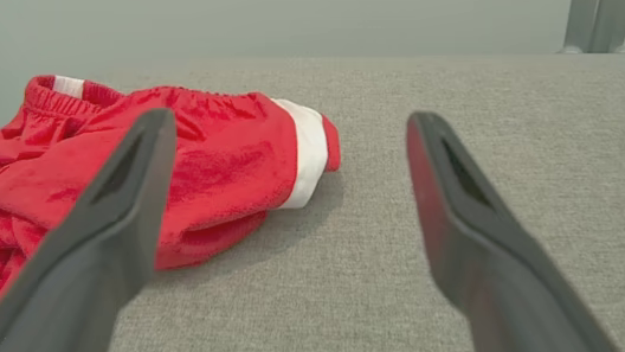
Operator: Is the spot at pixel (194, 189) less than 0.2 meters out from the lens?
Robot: Nope.
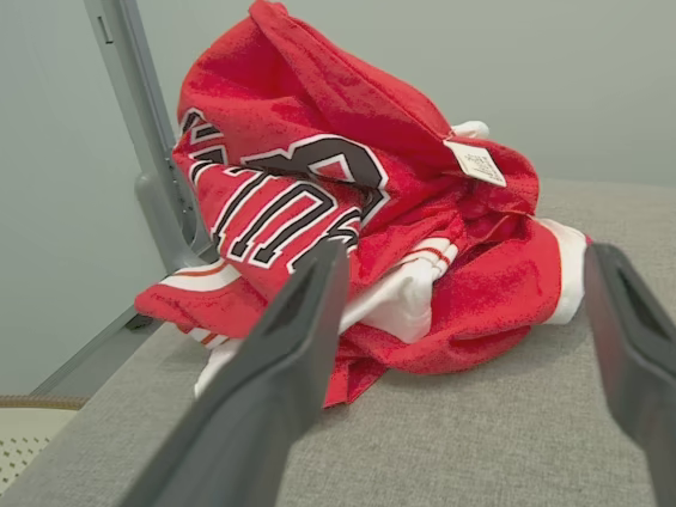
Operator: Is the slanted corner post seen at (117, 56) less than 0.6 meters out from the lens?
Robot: Nope.
